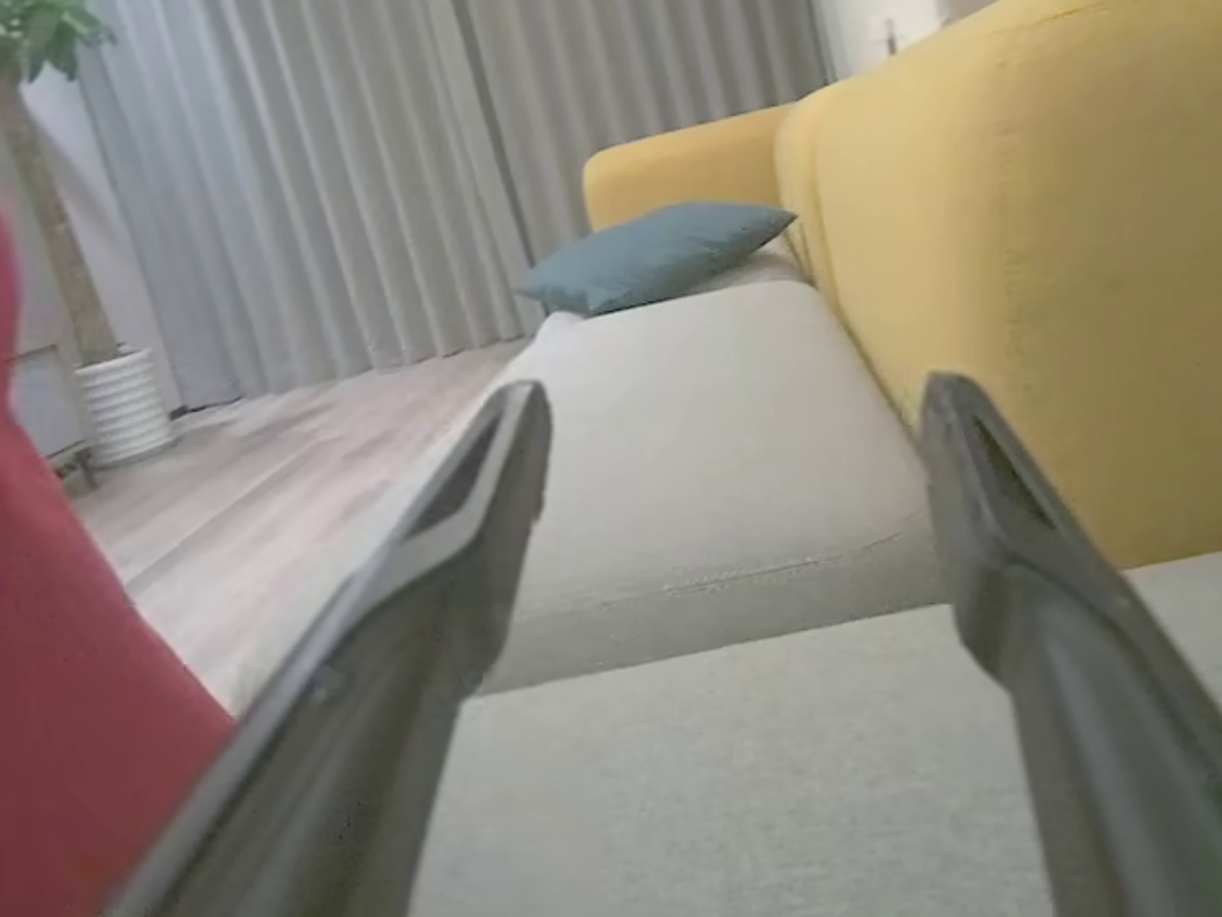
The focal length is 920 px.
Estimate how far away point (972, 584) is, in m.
0.086
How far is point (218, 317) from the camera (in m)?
3.880
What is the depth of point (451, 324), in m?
3.869
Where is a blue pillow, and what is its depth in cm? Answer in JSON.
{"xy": [659, 253], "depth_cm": 177.3}
